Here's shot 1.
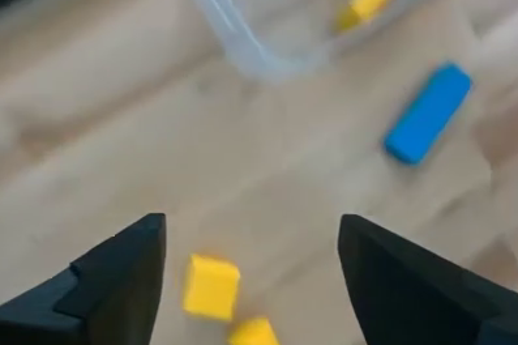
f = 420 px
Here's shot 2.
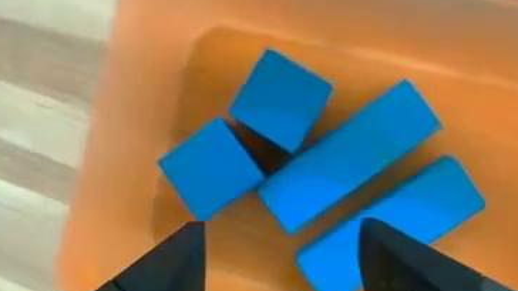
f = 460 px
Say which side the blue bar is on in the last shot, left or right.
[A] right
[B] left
A
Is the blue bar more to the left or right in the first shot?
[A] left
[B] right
B
